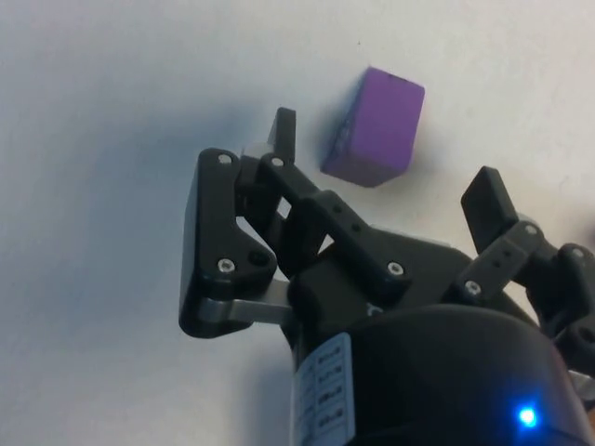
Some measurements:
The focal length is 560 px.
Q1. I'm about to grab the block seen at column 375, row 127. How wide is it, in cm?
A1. It's about 3 centimetres across.

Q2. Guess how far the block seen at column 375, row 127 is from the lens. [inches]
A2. Its depth is about 10 inches.

